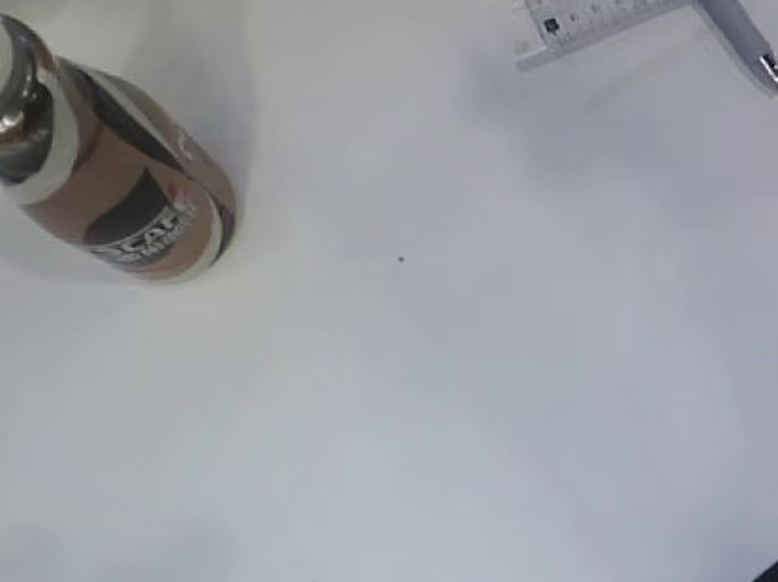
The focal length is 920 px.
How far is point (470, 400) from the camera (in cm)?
38.2
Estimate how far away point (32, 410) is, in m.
0.38
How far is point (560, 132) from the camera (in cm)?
39.0
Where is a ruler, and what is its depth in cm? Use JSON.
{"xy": [570, 30], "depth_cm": 39.2}
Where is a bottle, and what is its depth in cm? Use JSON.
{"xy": [85, 153], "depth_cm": 27.7}
